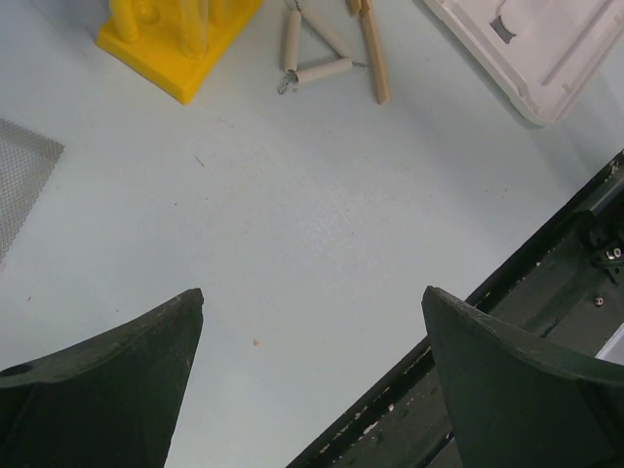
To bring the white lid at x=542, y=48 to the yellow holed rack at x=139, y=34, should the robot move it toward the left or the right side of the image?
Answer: Left.
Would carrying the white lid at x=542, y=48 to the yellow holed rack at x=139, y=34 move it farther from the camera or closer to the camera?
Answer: Closer.
